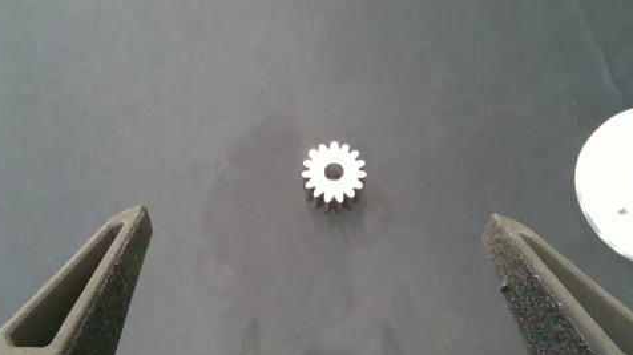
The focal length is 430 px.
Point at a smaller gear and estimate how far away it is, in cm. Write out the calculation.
Position in the image: (333, 173)
Edges: (303, 176), (365, 176)
Span in the image = 365 - 303 = 62 px
Actual span ≈ 4.8 cm
Depth = focal length × actual span / span in the image = 430 × 4.8 / 62 = 33.3 cm
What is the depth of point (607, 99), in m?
0.373
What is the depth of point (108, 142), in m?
0.398
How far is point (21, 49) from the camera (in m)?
0.428
